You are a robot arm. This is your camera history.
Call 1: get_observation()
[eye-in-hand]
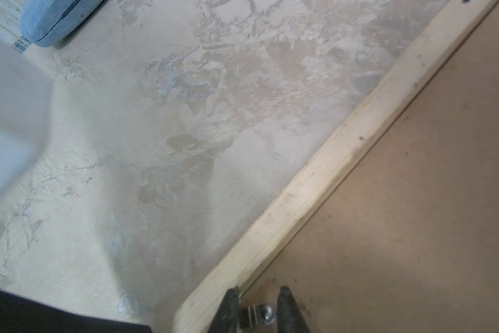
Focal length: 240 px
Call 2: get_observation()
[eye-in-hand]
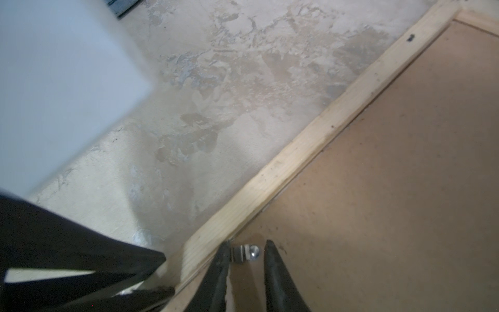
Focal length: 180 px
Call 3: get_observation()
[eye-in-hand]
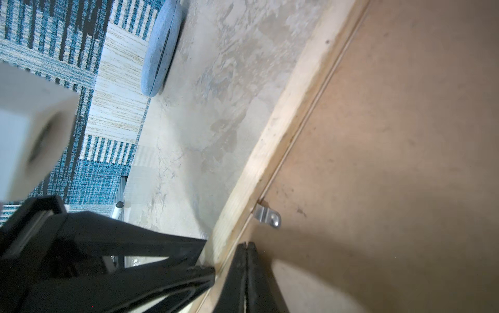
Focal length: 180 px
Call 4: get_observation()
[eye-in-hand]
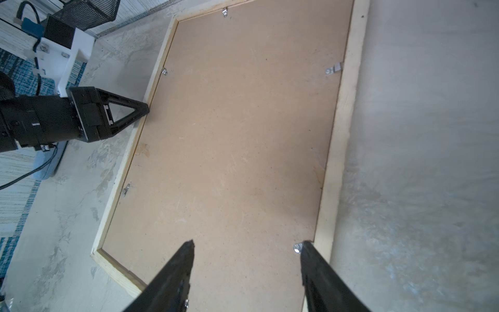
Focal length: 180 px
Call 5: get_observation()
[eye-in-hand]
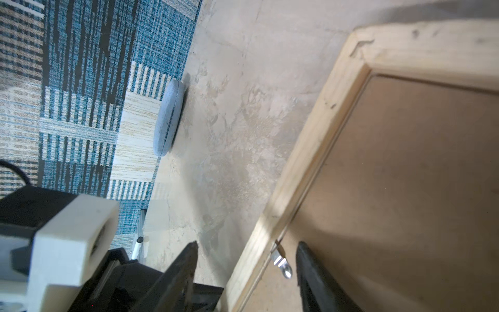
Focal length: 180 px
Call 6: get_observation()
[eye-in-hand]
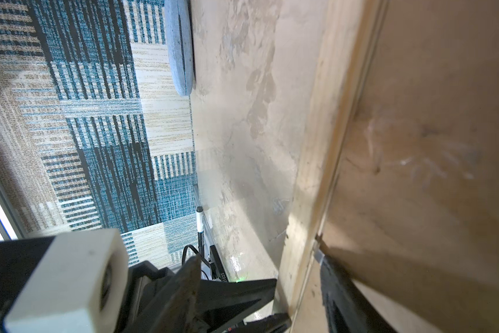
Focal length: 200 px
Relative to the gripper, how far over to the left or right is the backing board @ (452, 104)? Right by 50 millimetres.
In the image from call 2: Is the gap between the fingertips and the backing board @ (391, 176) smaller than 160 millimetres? Yes.
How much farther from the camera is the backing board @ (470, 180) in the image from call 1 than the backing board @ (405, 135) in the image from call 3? 31 millimetres.
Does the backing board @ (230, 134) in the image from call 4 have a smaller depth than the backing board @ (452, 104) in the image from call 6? No.
